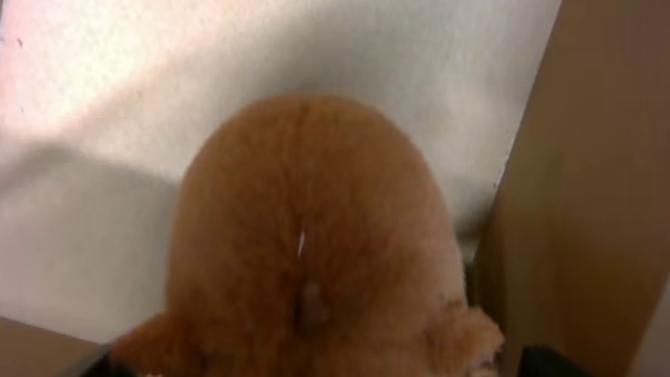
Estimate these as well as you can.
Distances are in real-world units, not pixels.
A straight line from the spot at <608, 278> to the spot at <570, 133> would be five centimetres long.
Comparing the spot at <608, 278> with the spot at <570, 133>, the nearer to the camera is the spot at <608, 278>.
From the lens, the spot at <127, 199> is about eighteen centimetres away.
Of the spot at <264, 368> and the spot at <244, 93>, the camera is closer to the spot at <264, 368>.
